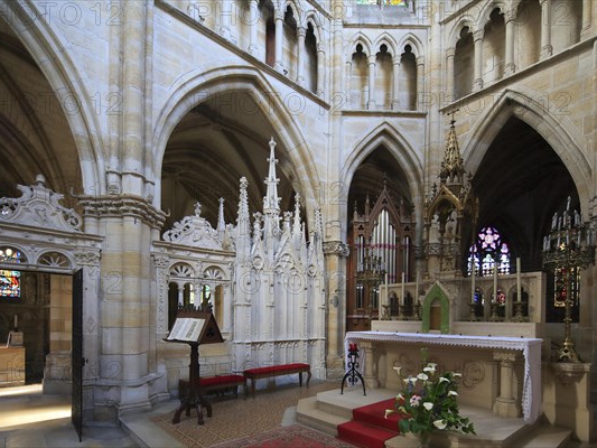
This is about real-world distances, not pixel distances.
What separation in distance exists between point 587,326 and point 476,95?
6.69 meters

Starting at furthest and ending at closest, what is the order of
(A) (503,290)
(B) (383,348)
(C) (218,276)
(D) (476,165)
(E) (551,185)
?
(E) (551,185) > (D) (476,165) > (C) (218,276) > (B) (383,348) > (A) (503,290)

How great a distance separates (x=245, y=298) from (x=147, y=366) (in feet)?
8.05

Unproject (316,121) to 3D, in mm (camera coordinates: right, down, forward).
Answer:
(543, -3085, 12526)

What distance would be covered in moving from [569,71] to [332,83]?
20.6 ft

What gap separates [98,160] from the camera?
7093 millimetres

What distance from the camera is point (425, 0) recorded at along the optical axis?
1339 cm

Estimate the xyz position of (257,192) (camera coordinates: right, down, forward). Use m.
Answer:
(-1.58, -1.22, 15.90)

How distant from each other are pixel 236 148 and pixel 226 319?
7.79 m

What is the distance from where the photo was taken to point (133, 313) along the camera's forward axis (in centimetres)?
702

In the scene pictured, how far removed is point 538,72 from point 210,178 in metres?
12.1

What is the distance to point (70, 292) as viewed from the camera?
32.4 feet

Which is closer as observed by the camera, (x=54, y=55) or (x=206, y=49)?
(x=54, y=55)

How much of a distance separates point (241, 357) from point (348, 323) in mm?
4720

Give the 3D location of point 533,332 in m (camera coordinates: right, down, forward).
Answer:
(3.16, 1.45, 5.55)

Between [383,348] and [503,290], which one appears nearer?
[503,290]

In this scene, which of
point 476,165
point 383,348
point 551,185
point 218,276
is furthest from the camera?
point 551,185

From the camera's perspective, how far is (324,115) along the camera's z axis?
12.8 m

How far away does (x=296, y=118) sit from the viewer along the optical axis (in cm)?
1181

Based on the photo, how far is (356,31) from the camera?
1324cm

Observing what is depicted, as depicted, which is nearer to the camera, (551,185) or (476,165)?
(476,165)

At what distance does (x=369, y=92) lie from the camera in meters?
13.3

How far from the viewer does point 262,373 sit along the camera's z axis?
8205 millimetres
